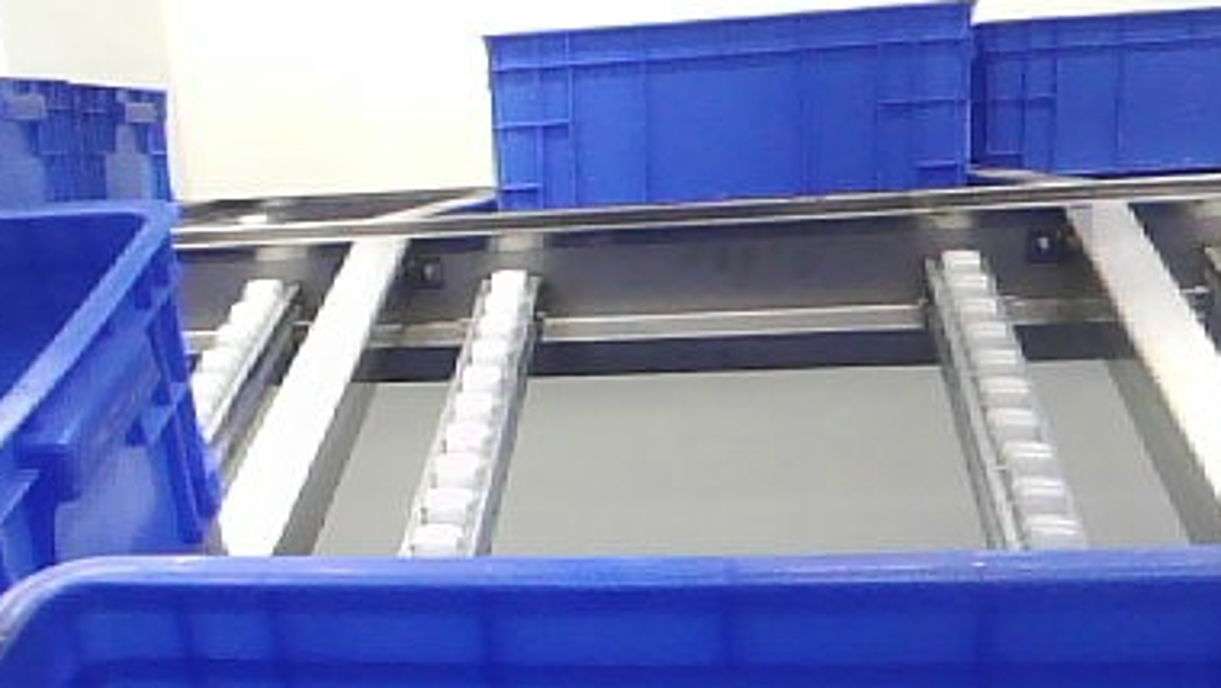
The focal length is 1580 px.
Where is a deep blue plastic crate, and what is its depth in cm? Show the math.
Position in the image: (820, 101)
Endpoints: (497, 123), (968, 93)
Size in the image = sqrt((968 - 497)^2 + (123 - 93)^2) = 472 px
Physical size: about 42.4 cm
Depth = focal length * physical size / size in the image = 1580 * 42.4 / 472 = 141.9 cm
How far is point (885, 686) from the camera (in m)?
0.452
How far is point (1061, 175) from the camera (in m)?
1.732
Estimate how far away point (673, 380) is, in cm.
110.5
